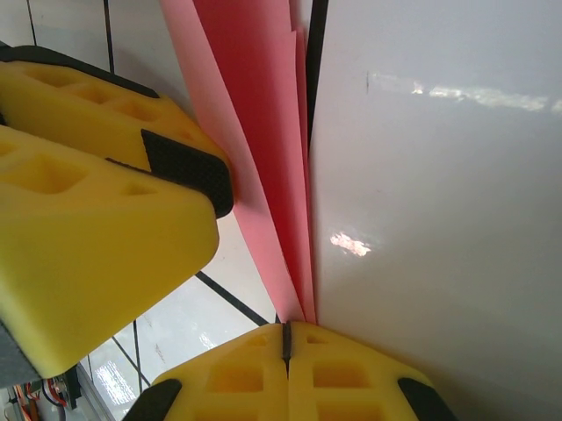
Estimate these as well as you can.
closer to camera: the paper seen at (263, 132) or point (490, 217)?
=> point (490, 217)
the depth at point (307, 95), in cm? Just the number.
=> 7.4
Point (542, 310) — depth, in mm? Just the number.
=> 53
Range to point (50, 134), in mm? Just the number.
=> 86
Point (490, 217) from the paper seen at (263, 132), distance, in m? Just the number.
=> 0.051
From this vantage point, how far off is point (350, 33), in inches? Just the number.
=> 2.5
